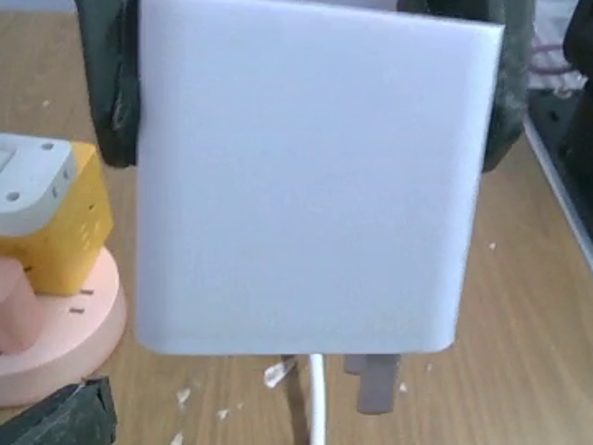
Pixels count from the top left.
How far left or right should I steer the arm to line up with the plug at 12,192 (metres)? Roughly is fine. Answer: 0.16 left
Along the approach direction, how far is the plug at 12,192 past the fingertips (metres)? Roughly is fine. Answer: 0.19
